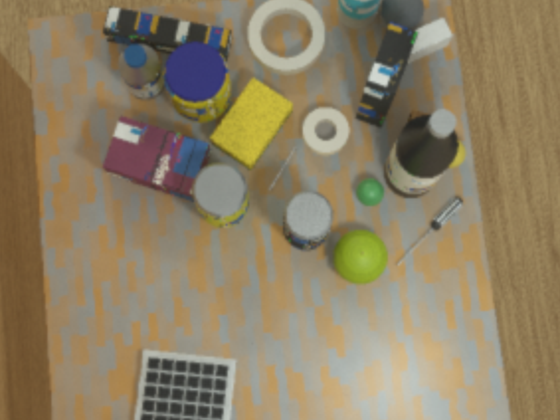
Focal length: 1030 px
The estimated depth of the jar at (198, 82) from the camera is 1.4 meters.
The vector from the spot at (190, 409) to the jar at (198, 82) has a length of 0.4 meters.
As for the spot at (10, 141) and the spot at (151, 415), the farther away is the spot at (10, 141).
Along the camera's viewing axis, the box at (155, 157) is 1.4 meters out.
The camera's distance to the spot at (276, 6) comes out to 1.5 meters.
Comparing how far the spot at (495, 266) and the spot at (254, 109) are from the camera, the farther is the spot at (495, 266).
Looking through the camera, the spot at (311, 44) is about 1.5 meters away.
The camera sees the spot at (190, 409) at a depth of 1.4 meters.
